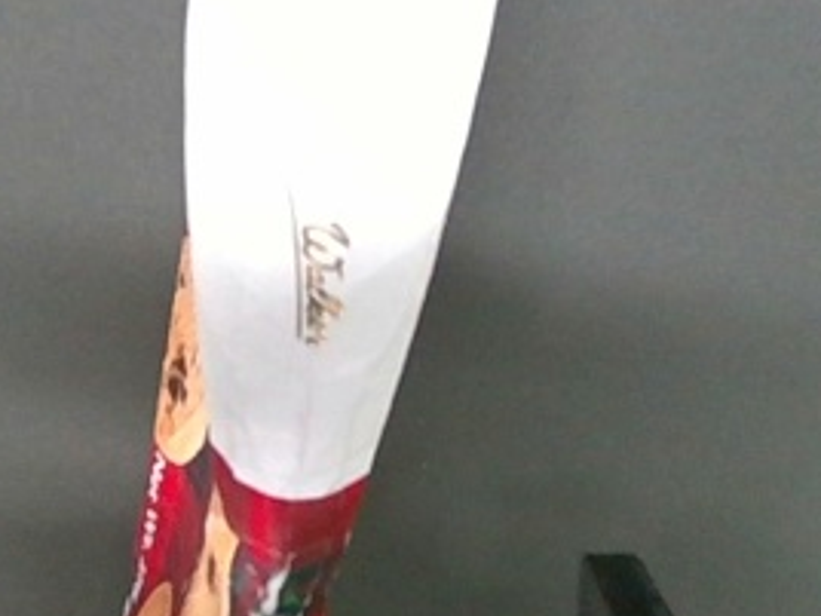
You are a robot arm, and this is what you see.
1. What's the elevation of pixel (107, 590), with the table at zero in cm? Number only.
0.0
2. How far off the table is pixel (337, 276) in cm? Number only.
8.4
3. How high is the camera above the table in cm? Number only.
23.4
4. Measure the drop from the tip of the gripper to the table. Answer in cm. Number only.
8.8
